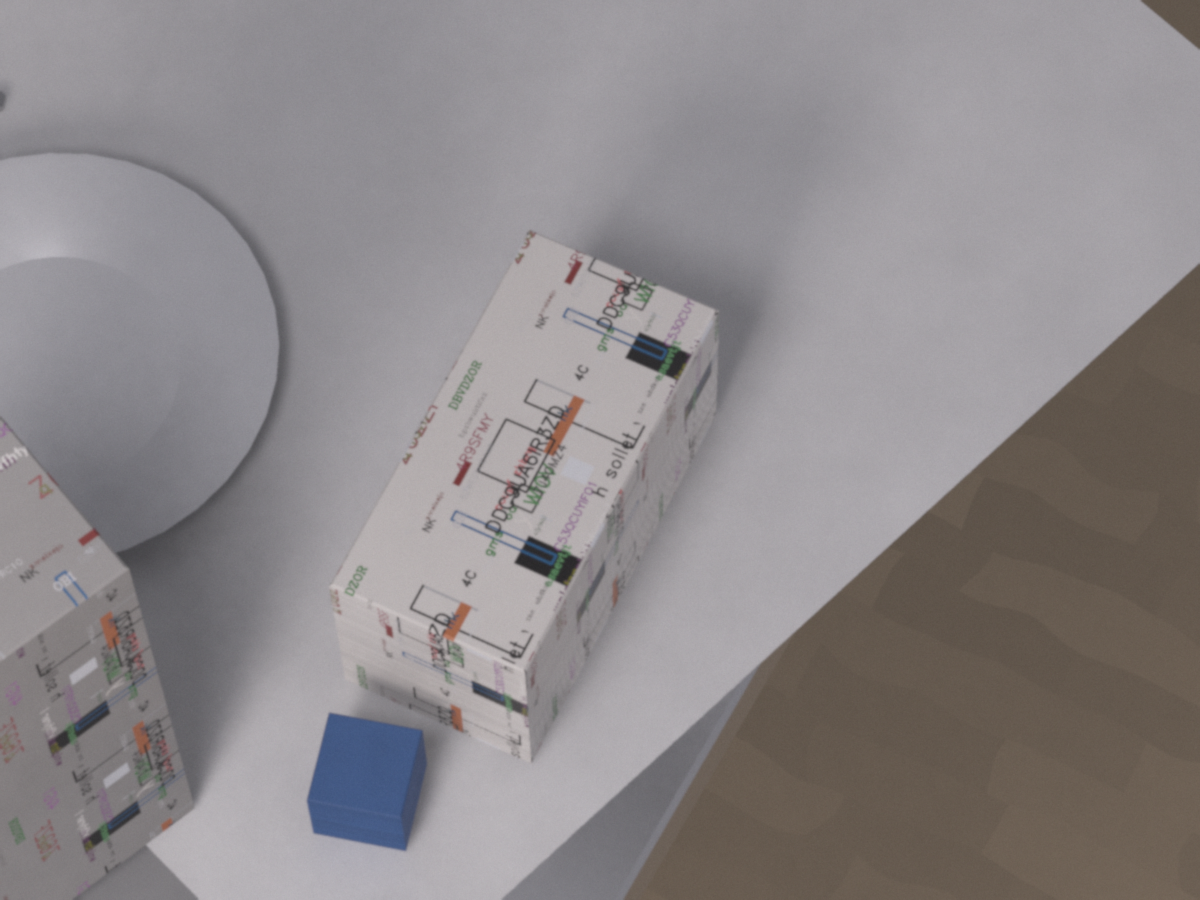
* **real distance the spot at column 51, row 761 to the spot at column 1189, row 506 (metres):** 1.3
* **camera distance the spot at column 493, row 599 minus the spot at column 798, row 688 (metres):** -1.1
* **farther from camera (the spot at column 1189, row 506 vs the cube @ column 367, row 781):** spot at column 1189, row 506
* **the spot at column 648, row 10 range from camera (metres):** 1.4
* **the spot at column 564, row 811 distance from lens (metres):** 1.3
